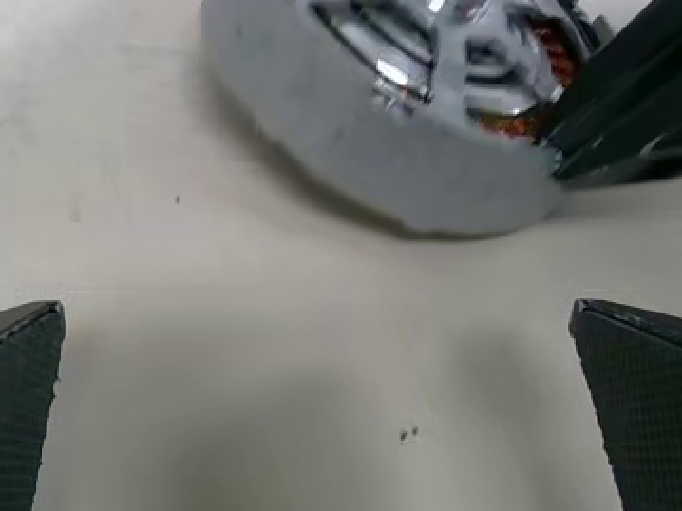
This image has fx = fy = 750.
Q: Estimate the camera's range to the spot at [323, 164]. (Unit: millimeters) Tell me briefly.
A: Maybe 139 millimetres.
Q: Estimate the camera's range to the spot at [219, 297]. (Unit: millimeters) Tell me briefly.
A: Maybe 134 millimetres.
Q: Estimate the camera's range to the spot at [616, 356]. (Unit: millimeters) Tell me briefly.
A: Maybe 95 millimetres.
